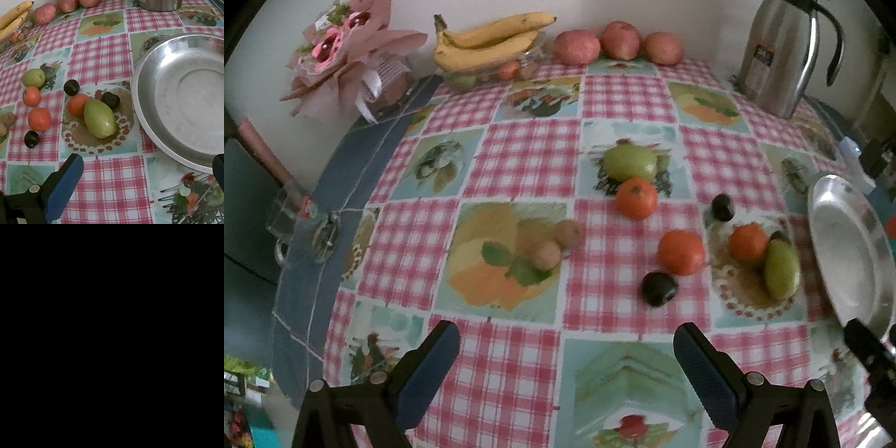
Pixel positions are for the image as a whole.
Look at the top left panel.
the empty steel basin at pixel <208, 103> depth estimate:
20.1 centimeters
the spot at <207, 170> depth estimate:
13.6 centimeters
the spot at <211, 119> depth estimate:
18.9 centimeters
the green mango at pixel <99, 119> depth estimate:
19.5 centimeters
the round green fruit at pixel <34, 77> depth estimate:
26.9 centimeters
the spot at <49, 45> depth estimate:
35.7 centimeters
